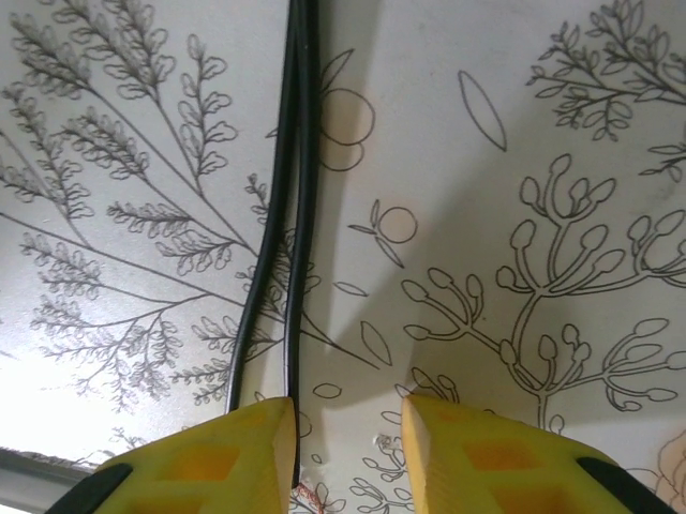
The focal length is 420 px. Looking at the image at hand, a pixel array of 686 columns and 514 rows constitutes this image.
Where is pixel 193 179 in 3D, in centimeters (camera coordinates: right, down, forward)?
(-2.8, -1.4, 7.7)

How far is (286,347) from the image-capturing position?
0.088 m

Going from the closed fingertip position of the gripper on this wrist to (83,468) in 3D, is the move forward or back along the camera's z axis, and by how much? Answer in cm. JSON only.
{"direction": "forward", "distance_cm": 2.5}

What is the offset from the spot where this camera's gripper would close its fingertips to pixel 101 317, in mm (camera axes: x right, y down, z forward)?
(-57, -22, 2)

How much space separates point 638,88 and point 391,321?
55 millimetres

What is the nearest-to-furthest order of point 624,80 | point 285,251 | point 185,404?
point 624,80 → point 285,251 → point 185,404

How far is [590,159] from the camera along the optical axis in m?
0.065

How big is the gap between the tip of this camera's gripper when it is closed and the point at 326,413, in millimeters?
6

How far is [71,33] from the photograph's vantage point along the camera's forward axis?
0.231 feet

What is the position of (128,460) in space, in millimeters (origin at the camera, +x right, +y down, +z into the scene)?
(-34, 32, 65)

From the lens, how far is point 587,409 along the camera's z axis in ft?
0.273

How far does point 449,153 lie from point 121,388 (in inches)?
3.72

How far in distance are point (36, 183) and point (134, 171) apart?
0.075ft

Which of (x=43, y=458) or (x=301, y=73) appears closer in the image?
(x=301, y=73)

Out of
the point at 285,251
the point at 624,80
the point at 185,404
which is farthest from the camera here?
the point at 185,404

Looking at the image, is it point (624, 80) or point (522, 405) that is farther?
point (522, 405)

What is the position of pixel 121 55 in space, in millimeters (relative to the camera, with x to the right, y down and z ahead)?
(-38, -34, 70)

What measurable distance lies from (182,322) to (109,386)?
0.031 metres

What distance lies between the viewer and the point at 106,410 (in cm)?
10.7

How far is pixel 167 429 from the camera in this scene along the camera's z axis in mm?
106

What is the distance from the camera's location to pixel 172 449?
6.9cm

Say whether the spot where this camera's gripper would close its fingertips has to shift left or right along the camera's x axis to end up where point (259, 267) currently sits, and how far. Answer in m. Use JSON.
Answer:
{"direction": "left", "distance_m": 0.018}

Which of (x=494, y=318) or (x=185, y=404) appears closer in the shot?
(x=494, y=318)

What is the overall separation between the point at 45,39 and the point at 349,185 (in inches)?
2.30

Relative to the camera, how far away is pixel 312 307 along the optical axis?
0.277 ft

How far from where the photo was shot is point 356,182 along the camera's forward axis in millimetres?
73

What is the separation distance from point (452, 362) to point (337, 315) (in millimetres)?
25
